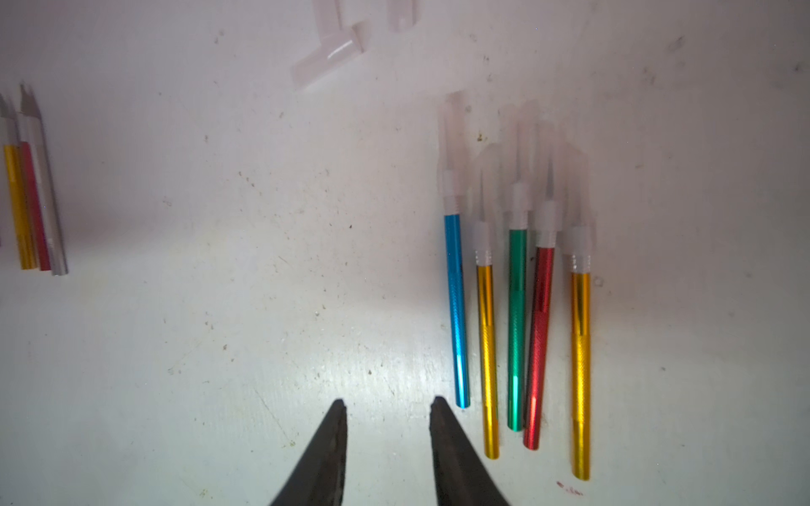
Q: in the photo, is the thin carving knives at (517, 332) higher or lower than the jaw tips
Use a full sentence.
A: The thin carving knives at (517, 332) is higher in the photo.
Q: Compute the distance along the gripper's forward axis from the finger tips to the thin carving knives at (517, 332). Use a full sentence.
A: Projected onto the approach axis, the distance from the fingertips to the thin carving knives at (517, 332) comes to 46 mm.
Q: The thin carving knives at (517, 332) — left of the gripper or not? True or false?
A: false
